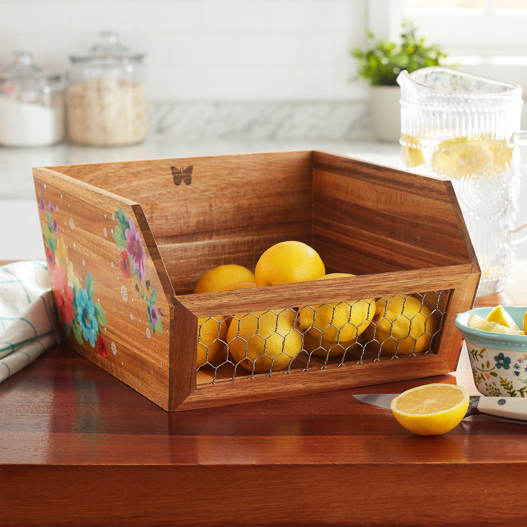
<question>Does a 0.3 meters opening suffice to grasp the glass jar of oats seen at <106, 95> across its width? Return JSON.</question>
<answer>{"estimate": true}</answer>
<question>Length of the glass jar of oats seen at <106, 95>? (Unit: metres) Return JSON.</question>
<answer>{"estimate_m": 0.24}</answer>
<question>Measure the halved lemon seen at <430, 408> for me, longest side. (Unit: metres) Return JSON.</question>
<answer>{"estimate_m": 0.06}</answer>
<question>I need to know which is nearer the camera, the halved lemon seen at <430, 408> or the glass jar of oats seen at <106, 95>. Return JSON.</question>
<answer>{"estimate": "halved lemon"}</answer>
